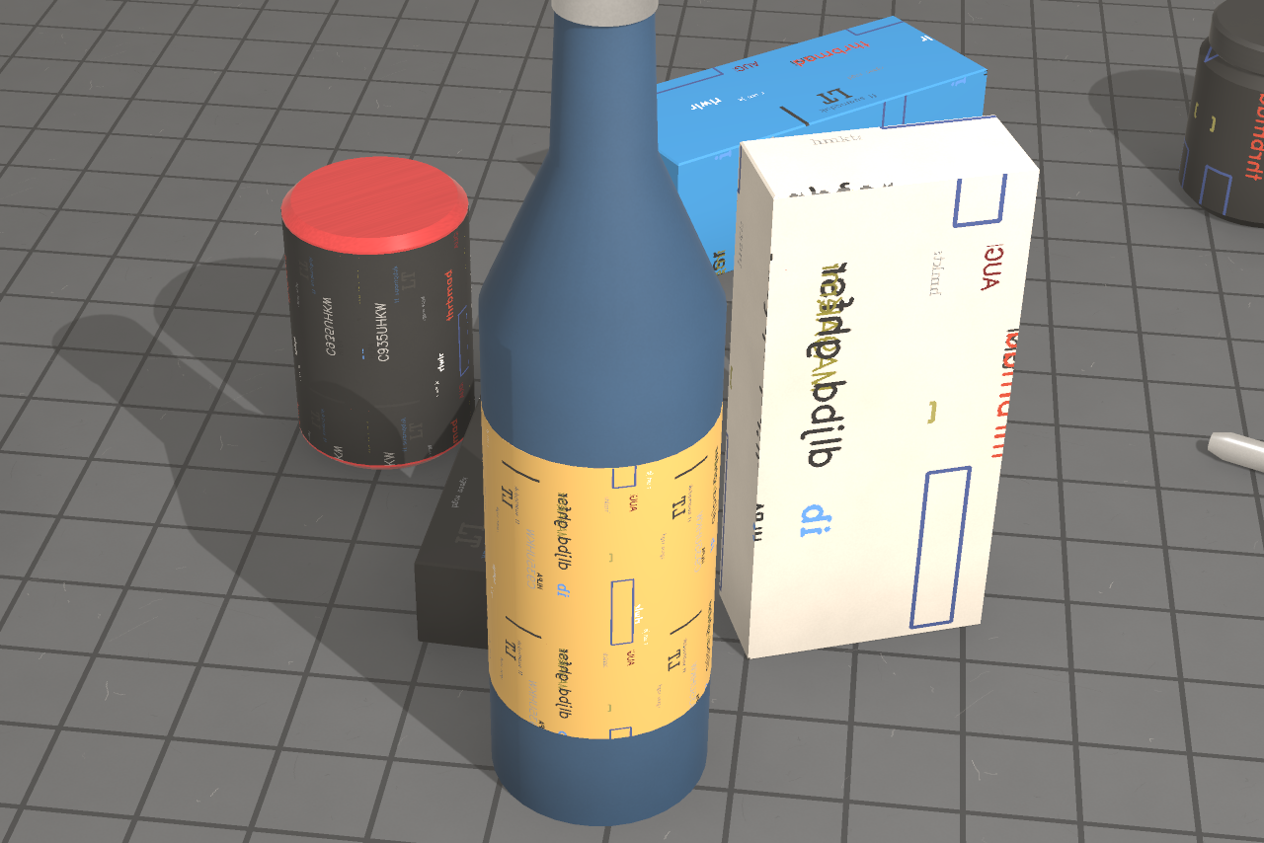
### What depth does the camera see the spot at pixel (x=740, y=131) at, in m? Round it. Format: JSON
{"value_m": 1.05}

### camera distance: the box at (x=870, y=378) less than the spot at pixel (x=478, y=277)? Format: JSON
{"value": true}

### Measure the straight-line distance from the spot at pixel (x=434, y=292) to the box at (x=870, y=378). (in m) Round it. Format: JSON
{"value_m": 0.20}

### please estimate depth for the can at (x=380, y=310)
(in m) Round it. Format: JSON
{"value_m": 0.89}

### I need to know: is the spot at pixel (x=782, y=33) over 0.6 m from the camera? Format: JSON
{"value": true}

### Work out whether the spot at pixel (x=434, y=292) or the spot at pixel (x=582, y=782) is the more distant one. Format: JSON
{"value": "spot at pixel (x=434, y=292)"}

